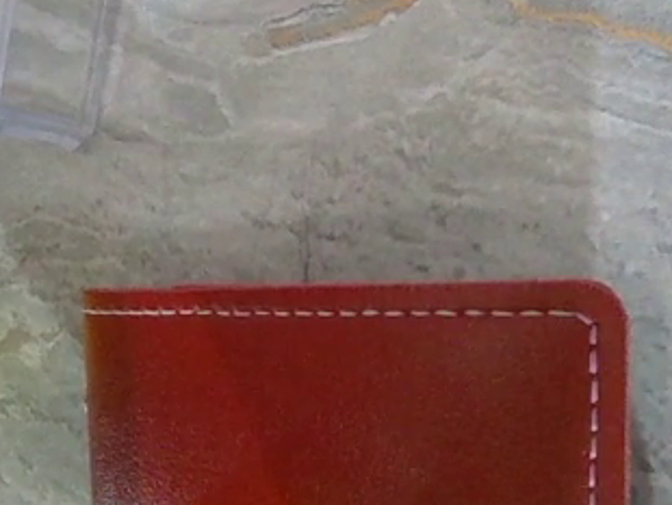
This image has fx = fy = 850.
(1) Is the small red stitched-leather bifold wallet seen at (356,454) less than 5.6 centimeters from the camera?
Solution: no
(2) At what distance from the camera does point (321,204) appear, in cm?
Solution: about 12.0 centimeters
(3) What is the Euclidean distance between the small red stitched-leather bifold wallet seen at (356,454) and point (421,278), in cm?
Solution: about 2.6 centimeters
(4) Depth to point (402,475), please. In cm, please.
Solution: about 9.7 centimeters
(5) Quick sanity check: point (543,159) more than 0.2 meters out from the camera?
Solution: no
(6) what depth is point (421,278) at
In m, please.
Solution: about 0.113 meters
